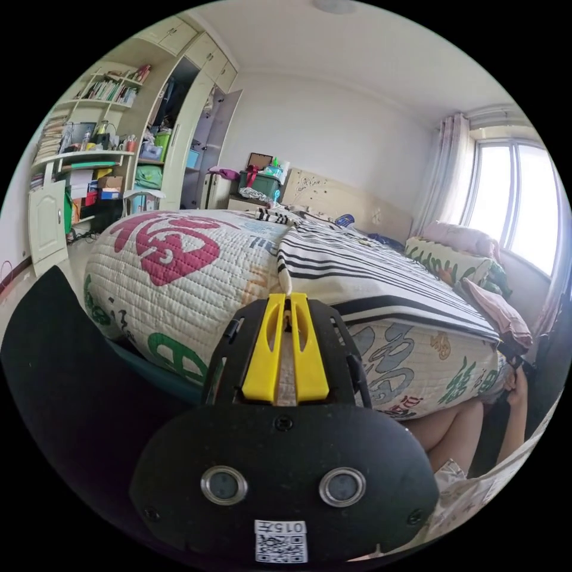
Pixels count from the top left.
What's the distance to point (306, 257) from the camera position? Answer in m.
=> 0.314 metres
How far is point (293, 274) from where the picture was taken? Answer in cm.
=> 26.3 centimetres
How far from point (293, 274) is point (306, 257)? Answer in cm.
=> 6.8 centimetres
